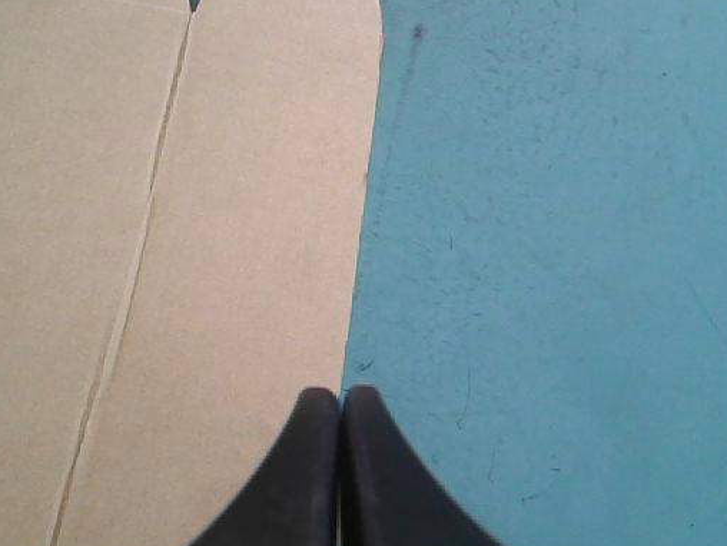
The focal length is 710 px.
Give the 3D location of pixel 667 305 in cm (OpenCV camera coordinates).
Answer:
(13.9, 1.5, 33.4)

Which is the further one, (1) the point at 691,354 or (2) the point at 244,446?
(1) the point at 691,354

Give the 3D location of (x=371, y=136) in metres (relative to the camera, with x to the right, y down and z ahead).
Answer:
(0.004, -0.068, 0.349)

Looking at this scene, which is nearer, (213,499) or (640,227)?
(213,499)

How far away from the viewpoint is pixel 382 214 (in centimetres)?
33.5

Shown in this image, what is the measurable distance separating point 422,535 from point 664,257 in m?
0.300

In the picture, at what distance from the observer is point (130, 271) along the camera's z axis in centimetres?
30.7

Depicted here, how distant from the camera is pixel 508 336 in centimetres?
32.0

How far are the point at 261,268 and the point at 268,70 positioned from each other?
4.30 inches

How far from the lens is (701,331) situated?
331mm

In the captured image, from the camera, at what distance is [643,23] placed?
15.55 inches

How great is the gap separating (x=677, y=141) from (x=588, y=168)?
5.1 centimetres

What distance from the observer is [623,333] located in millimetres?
326

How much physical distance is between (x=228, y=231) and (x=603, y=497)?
19.5 cm

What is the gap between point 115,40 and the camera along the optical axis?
352 millimetres

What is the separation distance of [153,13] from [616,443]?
0.302 meters

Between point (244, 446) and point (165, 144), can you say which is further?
point (165, 144)

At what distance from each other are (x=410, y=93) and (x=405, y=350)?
0.135 meters

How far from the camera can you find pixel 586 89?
374mm

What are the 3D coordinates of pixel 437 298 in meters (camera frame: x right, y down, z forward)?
(0.033, 0.012, 0.322)

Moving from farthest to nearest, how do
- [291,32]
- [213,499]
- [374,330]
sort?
[291,32] → [374,330] → [213,499]

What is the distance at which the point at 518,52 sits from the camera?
0.379 m

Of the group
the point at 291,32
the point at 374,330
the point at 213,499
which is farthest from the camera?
the point at 291,32
